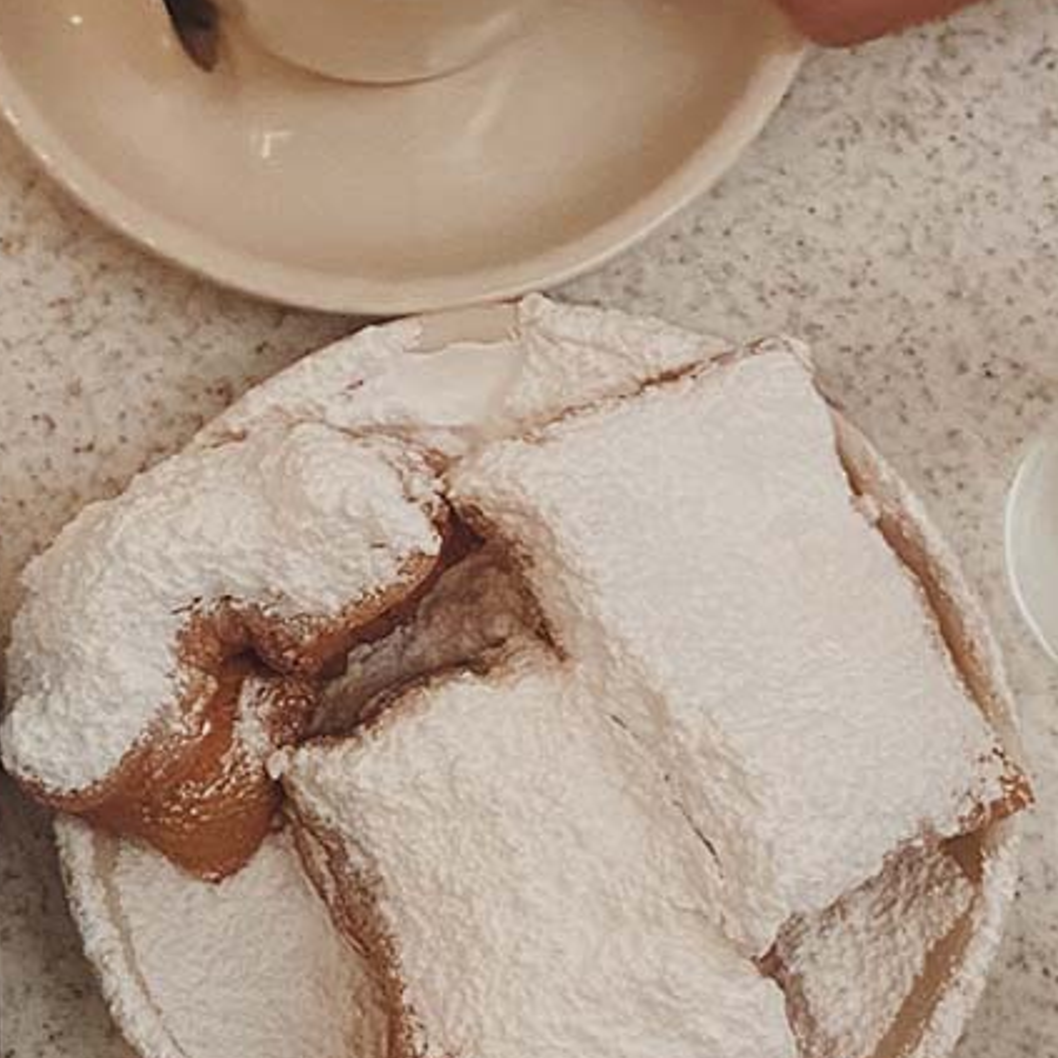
The square pastry at (x=749, y=629) appears at a camera distance of 0.498 metres.
The distance from the camera to the white plate with beignets at (x=523, y=779) is 0.495 metres.
Point (x=661, y=539) is at a depth of 0.498 metres.
The real-world distance between the square pastry at (x=749, y=629) and point (x=661, y=539) is approximately 0.017 metres.
Relative to the camera, point (x=163, y=331) sits at a depth of 0.565 metres.
